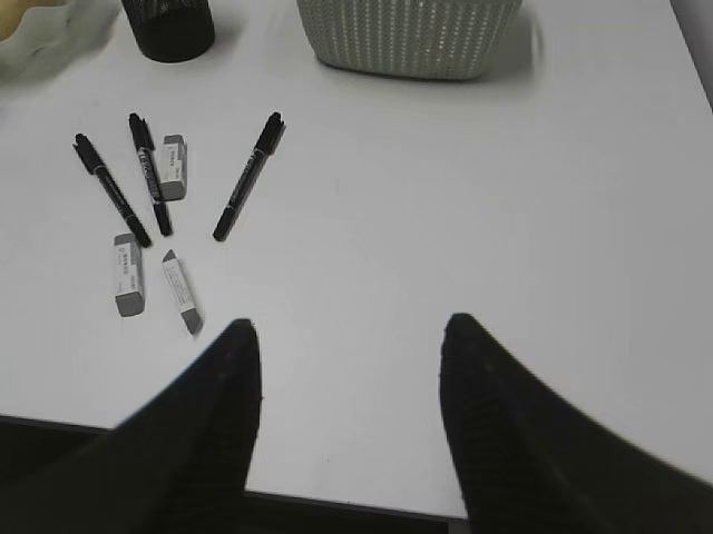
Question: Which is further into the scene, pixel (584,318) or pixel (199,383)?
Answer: Pixel (584,318).

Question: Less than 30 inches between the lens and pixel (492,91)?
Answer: Yes.

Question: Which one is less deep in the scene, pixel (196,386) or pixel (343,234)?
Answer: Pixel (196,386).

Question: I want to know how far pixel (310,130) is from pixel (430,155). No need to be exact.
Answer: 4 inches.

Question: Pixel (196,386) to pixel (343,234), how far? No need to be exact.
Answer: 12 inches.

